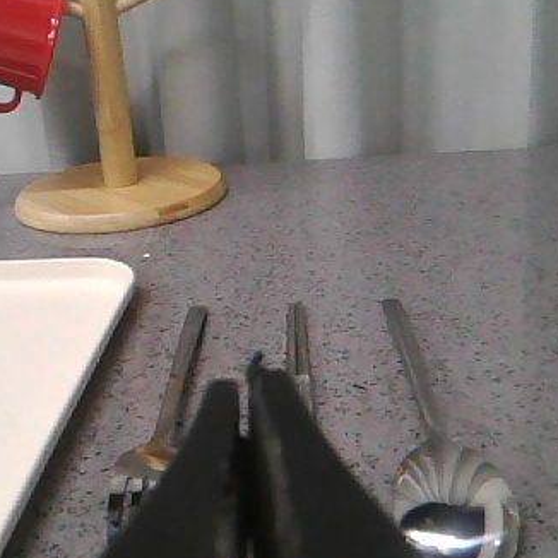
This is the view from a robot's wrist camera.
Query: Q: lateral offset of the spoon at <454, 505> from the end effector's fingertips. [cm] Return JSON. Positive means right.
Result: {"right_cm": 6.2}
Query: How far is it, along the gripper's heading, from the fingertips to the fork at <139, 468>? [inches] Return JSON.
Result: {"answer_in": 5.1}
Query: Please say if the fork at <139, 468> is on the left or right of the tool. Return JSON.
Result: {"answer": "left"}
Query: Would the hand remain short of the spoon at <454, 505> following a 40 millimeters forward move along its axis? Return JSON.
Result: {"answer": true}
